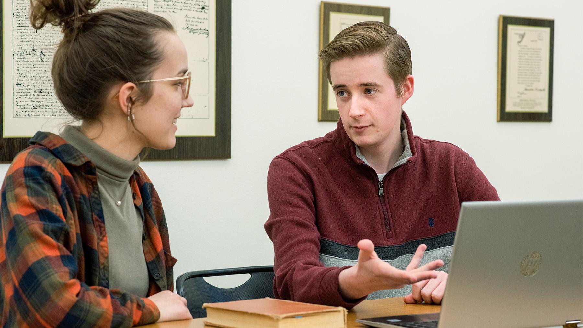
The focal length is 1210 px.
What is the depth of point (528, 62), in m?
3.401
